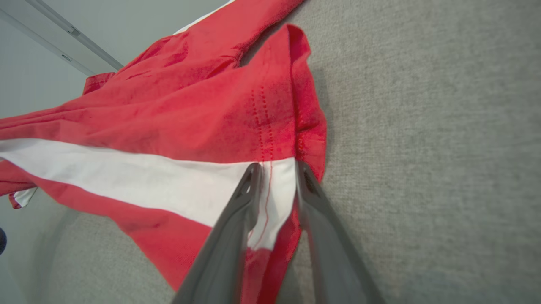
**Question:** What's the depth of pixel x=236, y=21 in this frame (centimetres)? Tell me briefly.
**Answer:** In this image, the depth of pixel x=236, y=21 is roughly 18.3 cm.

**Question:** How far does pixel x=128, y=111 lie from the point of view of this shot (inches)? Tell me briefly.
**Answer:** The camera is separated from pixel x=128, y=111 by 6.5 in.

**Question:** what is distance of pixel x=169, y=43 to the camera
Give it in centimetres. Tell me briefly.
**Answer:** Looking through the camera, pixel x=169, y=43 is about 23.5 cm away.

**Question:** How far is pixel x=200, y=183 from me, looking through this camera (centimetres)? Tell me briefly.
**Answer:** Pixel x=200, y=183 appears at a camera distance of 11.5 cm.

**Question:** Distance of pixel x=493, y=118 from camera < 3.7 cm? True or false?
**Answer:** False.

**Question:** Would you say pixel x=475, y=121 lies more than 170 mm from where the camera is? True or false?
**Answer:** False.

